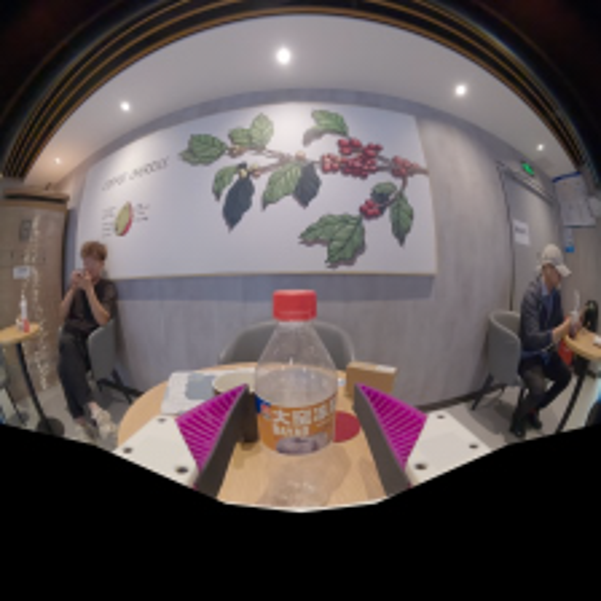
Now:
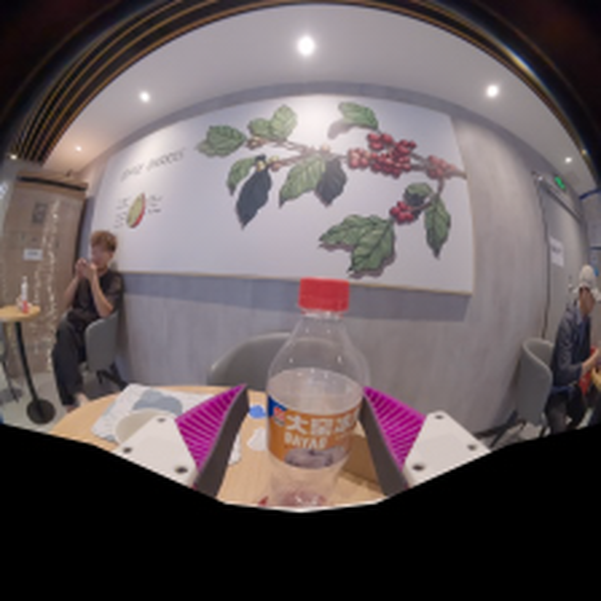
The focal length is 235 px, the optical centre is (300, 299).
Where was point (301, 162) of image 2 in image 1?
[280, 168]
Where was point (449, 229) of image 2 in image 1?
[412, 220]
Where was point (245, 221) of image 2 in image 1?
[232, 224]
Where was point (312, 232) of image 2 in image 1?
[293, 230]
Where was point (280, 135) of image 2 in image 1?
[259, 143]
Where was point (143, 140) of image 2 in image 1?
[124, 150]
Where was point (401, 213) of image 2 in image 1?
[369, 210]
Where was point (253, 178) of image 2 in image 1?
[237, 185]
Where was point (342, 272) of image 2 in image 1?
[320, 264]
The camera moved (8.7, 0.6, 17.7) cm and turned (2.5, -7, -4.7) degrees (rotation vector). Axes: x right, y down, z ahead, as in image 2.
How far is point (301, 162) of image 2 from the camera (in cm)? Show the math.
In image 1: (280, 168)
Lens distortion: too large to triangulate
Estimated depth ≈ 109.7 cm
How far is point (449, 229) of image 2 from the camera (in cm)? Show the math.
In image 1: (412, 220)
Lens distortion: too large to triangulate
Estimated depth ≈ 100.2 cm
